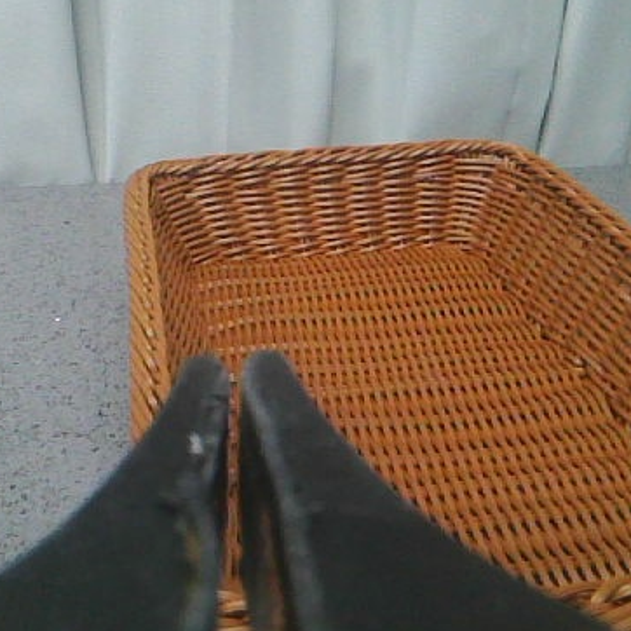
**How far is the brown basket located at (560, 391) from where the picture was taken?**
Roughly 0.385 m

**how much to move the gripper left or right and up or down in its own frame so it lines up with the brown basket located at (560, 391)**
Right by 0.151 m / down by 0.137 m

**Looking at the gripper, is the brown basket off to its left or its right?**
Right

